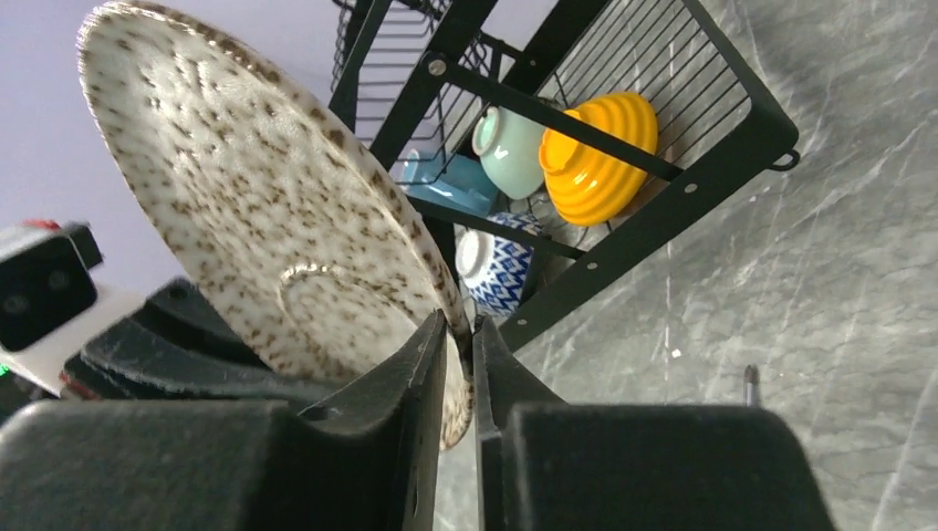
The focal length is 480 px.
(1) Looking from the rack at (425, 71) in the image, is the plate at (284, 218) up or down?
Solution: down
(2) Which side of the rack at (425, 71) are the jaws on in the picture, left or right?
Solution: right
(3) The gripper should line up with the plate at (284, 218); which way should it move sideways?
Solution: left
